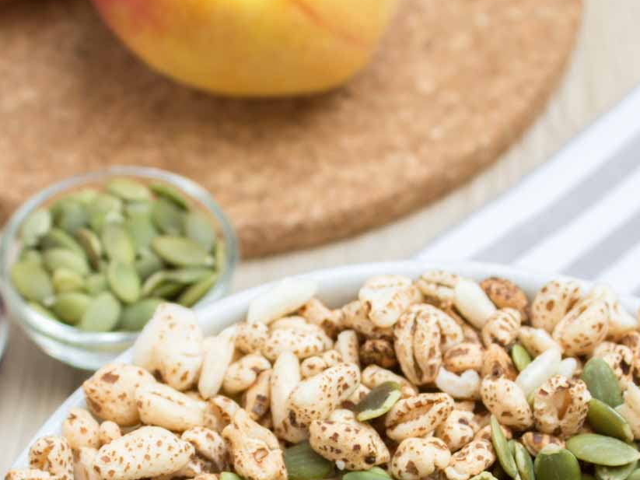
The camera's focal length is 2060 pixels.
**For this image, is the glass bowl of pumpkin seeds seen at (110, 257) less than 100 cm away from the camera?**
yes

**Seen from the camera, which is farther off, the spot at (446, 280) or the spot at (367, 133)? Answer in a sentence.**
Comparing how far the spot at (446, 280) and the spot at (367, 133) are from the camera, the farther is the spot at (367, 133).

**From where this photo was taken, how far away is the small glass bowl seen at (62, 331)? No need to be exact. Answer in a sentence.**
The small glass bowl seen at (62, 331) has a depth from the camera of 44 cm.

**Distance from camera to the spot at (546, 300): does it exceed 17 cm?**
yes

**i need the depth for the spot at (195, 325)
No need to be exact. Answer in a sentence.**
The spot at (195, 325) sits 39 cm from the camera.

